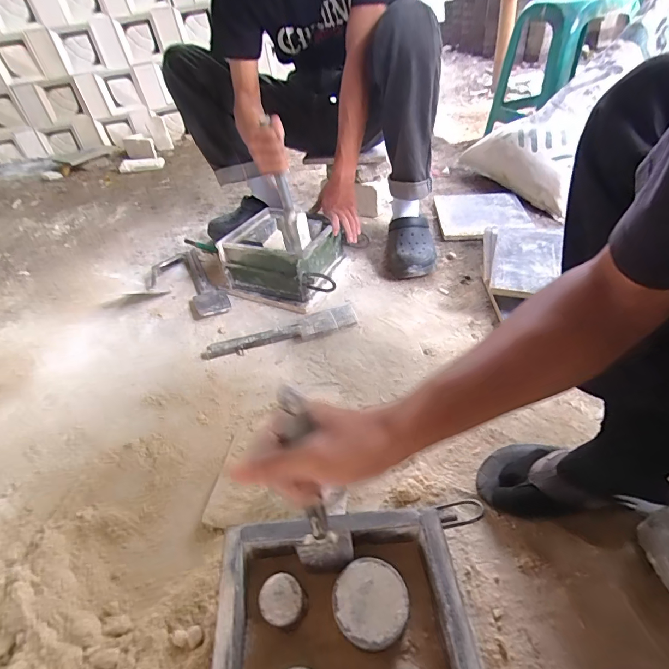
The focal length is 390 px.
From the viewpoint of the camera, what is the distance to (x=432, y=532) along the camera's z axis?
429 mm

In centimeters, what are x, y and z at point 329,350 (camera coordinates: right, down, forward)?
(-1.1, 3.2, 81.5)

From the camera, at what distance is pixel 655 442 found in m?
0.462

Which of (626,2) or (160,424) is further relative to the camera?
(626,2)

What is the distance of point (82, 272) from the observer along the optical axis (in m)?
1.101

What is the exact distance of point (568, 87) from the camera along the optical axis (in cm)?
118.0

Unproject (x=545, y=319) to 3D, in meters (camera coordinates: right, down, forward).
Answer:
(0.173, -0.012, 0.322)

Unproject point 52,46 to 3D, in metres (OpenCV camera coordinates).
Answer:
(-1.121, -1.144, 1.567)

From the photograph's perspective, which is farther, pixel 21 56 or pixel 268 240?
pixel 21 56

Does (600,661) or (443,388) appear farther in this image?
(600,661)

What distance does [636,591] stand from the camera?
47.2cm

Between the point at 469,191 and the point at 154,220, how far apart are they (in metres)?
1.041

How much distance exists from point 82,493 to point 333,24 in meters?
1.072

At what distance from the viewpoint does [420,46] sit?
0.750m

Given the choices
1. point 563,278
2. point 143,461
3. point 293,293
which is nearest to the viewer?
point 563,278

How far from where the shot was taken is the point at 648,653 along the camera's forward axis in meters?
0.435

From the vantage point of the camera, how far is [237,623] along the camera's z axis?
38.2 centimetres

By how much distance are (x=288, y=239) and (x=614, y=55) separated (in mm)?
1095

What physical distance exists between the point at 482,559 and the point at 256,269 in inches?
27.38

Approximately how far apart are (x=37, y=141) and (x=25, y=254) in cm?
95.1

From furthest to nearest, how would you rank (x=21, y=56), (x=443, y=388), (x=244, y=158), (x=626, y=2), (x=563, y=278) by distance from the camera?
(x=21, y=56), (x=626, y=2), (x=244, y=158), (x=563, y=278), (x=443, y=388)

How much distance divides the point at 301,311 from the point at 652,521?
69.1cm

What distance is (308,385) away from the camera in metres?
0.731
